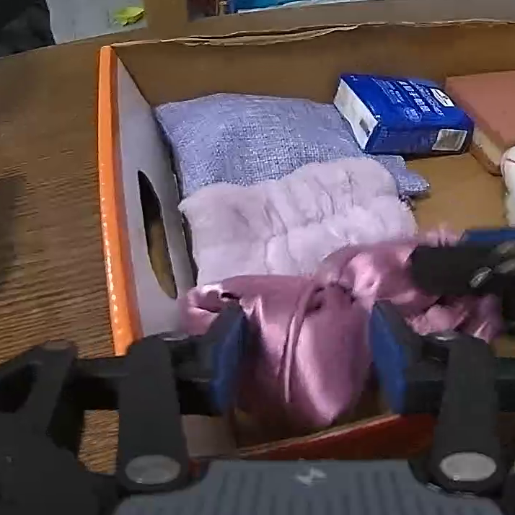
If the shiny pink scrunchie is dragged toward the blue tissue pack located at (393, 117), which side of the shiny pink scrunchie leads, left or right?
Answer:
right
If the photo is cropped starting at the lower edge, would the shiny pink scrunchie be removed before the lilac pouch?
Answer:
yes
With only the camera's flash as light, would the shiny pink scrunchie receive more flash light than the blue tissue pack?
Answer:
yes
To make space for a caption beside the blue tissue pack, away from the shiny pink scrunchie, should the image be padded on the right or left edge?
Answer:
right
Should the photographer's focus distance for the blue tissue pack be set farther or nearer compared with that for the shiny pink scrunchie?
Answer:
farther
